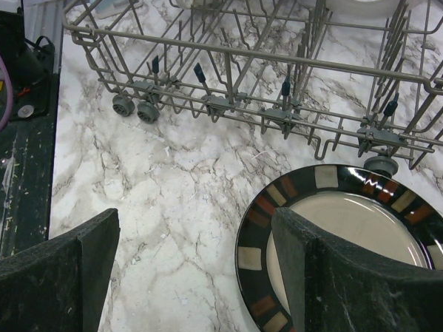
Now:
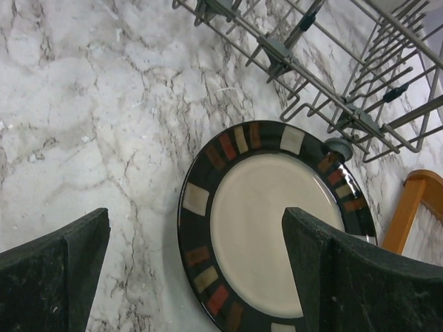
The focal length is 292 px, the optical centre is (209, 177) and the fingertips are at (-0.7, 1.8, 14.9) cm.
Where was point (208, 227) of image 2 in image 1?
[268, 278]
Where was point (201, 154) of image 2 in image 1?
[244, 219]
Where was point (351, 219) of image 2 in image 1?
[421, 229]
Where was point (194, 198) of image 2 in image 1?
[248, 257]
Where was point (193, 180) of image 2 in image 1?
[242, 243]
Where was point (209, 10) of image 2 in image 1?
[217, 110]
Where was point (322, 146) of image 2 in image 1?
[359, 171]
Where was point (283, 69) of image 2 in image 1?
[289, 127]
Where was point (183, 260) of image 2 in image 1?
[250, 312]
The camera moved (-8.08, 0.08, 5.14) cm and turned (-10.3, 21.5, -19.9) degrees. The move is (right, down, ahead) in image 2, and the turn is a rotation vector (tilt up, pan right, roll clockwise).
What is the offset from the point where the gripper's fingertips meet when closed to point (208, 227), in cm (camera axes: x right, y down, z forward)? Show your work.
Same point in image 1: (268, 278)
Lens distortion: small
Without the rotation = (268, 278) rotated by (10.3, -21.5, 19.9) degrees = (131, 218)
Parallax in x = 131 − 208 = -77 px
Pixels from centre = 131 − 209 = -78 px
Depth = (focal length × move right − pixels from centre × move ahead) / parallax = (292 × (-8.08) − (-78) × 5.14) / (-77) = (-2359.36 − (-400.92)) / (-77) = -1958.44 / (-77) = 25.4 cm
Right of the camera = (x − centre x) × depth / focal length = (208 − 209) × 25.4 / 292 = -0.1 cm
Down from the camera = (y − centre y) × depth / focal length = (227 − 177) × 25.4 / 292 = 4.3 cm
From the fingertips = (right, down, depth) − fingertips = (-0.1, 4.3, 25.4) − (-0.7, 1.8, 14.9) = (0.6, 2.5, 10.5) cm
Between the fingers? no
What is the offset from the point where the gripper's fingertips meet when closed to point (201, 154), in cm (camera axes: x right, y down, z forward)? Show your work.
Same point in image 1: (244, 219)
Lens distortion: small
Without the rotation = (244, 219) rotated by (10.3, -21.5, 19.9) degrees = (127, 157)
Parallax in x = 127 − 201 = -74 px
Pixels from centre = 127 − 209 = -82 px
Depth = (focal length × move right − pixels from centre × move ahead) / parallax = (292 × (-8.08) − (-82) × 5.14) / (-74) = (-2359.36 − (-421.48)) / (-74) = -1937.88 / (-74) = 26.2 cm
Right of the camera = (x − centre x) × depth / focal length = (201 − 209) × 26.2 / 292 = -0.7 cm
Down from the camera = (y − centre y) × depth / focal length = (154 − 177) × 26.2 / 292 = -2.1 cm
From the fingertips = (right, down, depth) − fingertips = (-0.7, -2.1, 26.2) − (-0.7, 1.8, 14.9) = (0.0, -3.9, 11.3) cm
Between the fingers? no
